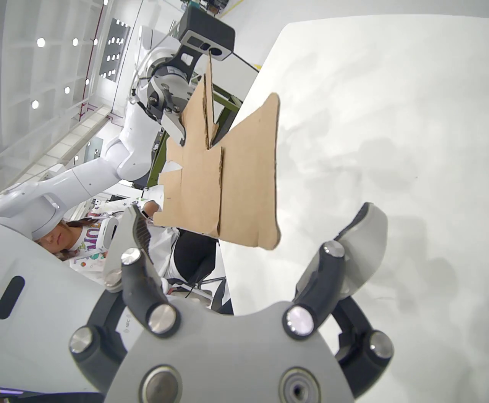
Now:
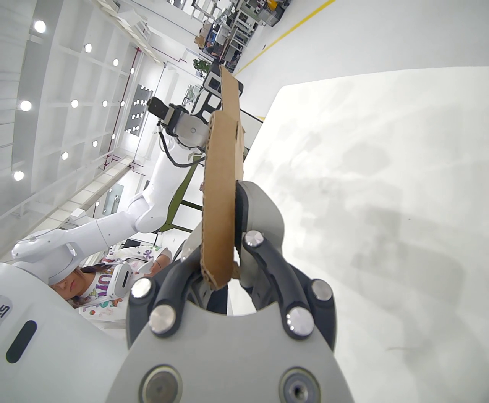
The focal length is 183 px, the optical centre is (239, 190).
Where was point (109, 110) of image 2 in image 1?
[81, 49]
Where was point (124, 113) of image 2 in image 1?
[98, 54]
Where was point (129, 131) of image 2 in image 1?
[104, 75]
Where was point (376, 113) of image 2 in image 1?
[394, 60]
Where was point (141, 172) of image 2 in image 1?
[121, 124]
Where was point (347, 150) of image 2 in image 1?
[356, 101]
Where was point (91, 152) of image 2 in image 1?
[64, 100]
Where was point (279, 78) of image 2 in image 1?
[278, 19]
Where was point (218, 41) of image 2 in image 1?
out of view
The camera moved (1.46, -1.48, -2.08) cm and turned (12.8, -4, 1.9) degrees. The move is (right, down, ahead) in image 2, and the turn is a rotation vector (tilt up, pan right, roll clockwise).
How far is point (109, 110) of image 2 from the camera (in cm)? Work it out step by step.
In image 1: (81, 49)
Lens distortion: too large to triangulate
Estimated depth ≈ 554.2 cm
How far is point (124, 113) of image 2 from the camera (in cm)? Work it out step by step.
In image 1: (98, 54)
Lens distortion: too large to triangulate
Estimated depth ≈ 587.7 cm
